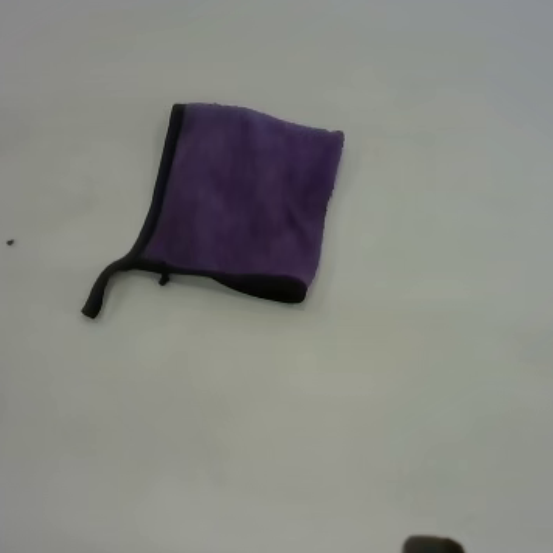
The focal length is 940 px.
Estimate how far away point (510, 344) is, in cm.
54.2
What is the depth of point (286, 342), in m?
0.538
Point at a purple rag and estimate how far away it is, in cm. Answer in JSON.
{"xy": [247, 176], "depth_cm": 58.0}
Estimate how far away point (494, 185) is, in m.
0.603
